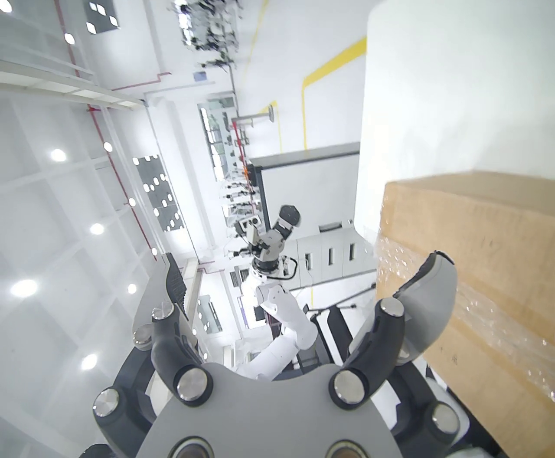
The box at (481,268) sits 0.19 metres from the camera.
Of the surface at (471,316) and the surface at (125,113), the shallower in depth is the surface at (471,316).
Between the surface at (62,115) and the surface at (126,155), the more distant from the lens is the surface at (126,155).
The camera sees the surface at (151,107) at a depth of 4.50 metres.
